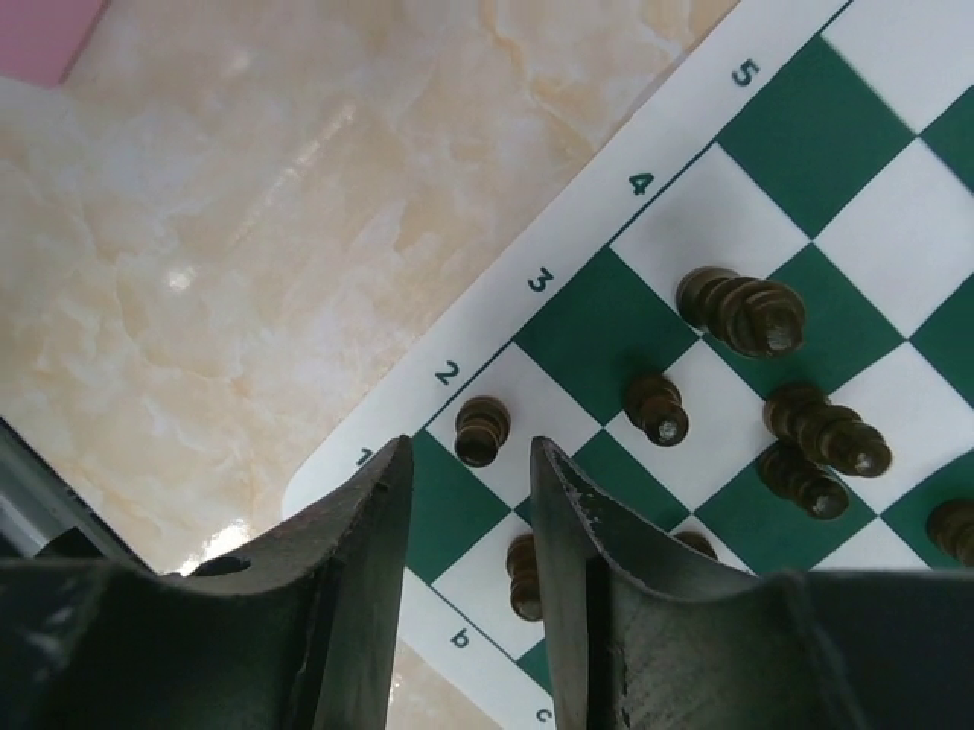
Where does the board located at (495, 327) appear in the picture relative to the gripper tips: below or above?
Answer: Above
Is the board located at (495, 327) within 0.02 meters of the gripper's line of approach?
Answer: Yes
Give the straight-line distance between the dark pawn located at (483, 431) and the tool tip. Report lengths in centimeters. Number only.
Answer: 0.6
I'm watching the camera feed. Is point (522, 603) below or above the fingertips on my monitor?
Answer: Below
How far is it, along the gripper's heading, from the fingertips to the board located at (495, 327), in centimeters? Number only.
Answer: 3.8
